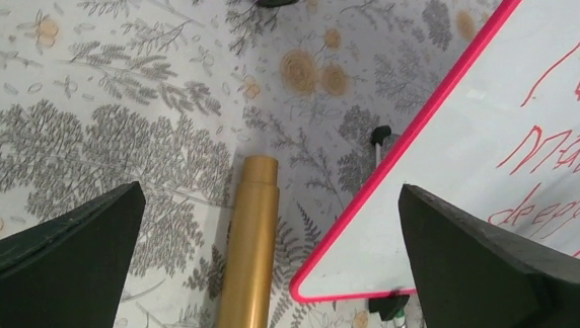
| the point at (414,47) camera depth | 0.47 meters. |
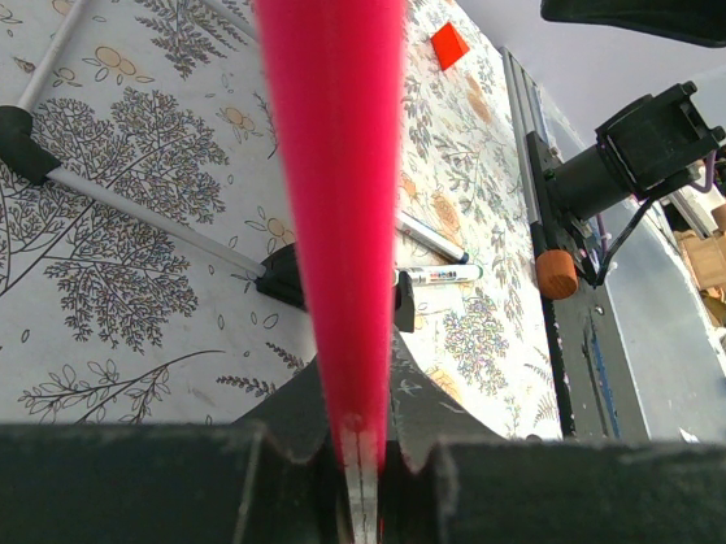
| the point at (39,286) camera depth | 0.16 meters. |
